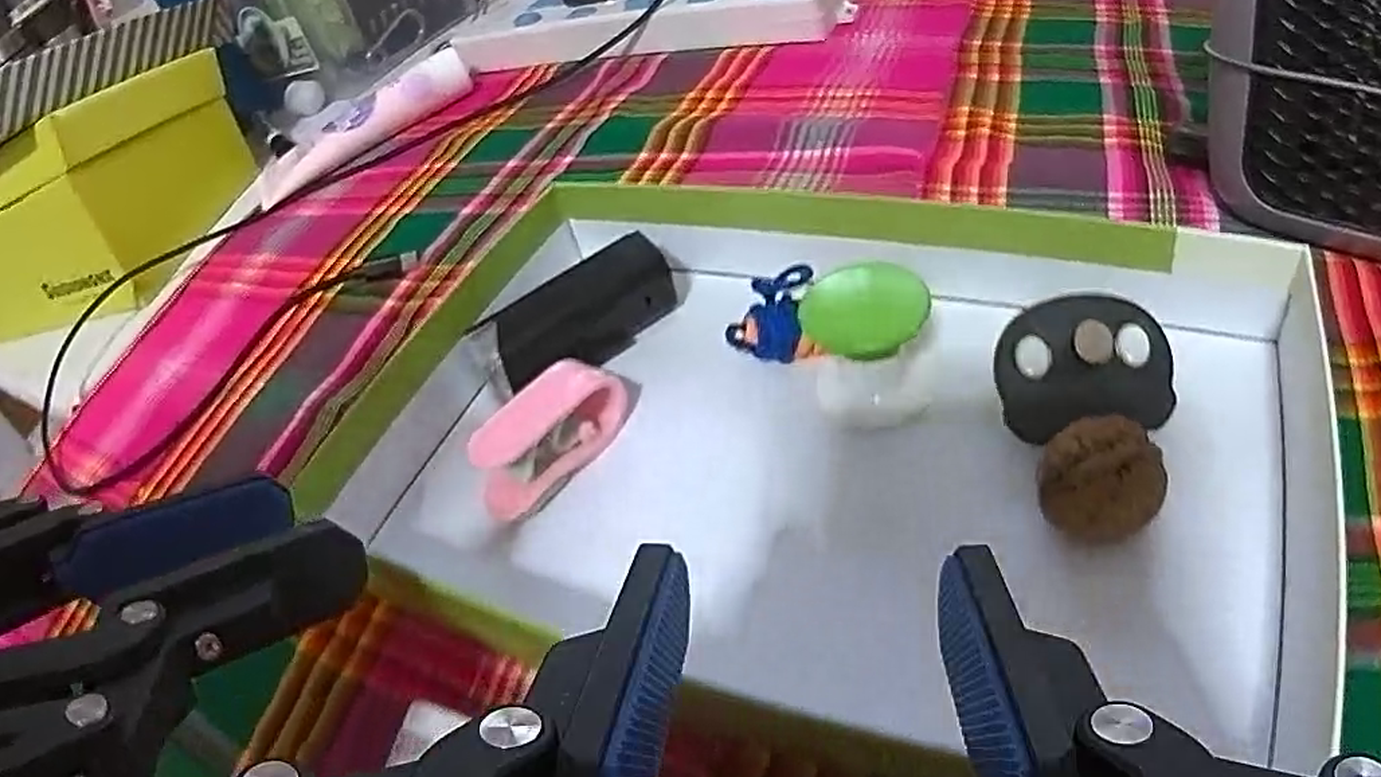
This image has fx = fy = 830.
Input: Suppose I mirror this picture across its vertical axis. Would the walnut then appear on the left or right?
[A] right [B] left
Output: [B] left
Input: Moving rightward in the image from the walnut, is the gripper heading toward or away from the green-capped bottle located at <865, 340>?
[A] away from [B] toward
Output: [A] away from
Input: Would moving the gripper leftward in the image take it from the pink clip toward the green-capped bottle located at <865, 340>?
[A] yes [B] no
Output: [B] no
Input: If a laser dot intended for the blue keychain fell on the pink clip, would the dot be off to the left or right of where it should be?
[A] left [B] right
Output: [A] left
